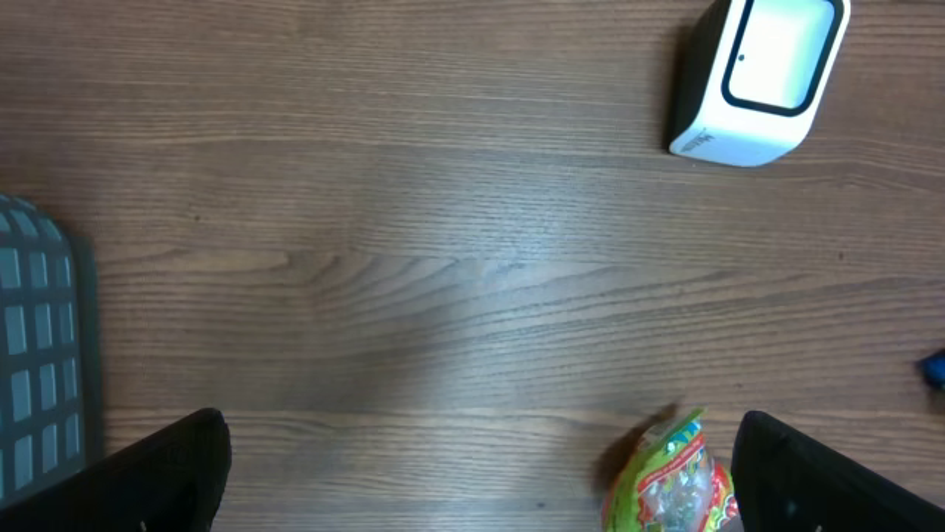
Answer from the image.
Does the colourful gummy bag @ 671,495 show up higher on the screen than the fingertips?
No.
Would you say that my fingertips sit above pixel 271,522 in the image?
Yes.
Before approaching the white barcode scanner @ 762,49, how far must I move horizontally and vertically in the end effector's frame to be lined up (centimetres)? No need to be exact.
20 cm right and 6 cm up.
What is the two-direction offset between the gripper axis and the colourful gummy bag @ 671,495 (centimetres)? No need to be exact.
15 cm right and 23 cm down.
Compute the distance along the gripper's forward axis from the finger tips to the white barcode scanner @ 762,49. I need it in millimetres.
303 mm.
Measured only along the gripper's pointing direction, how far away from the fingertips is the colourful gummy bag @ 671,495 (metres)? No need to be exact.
0.17 m.
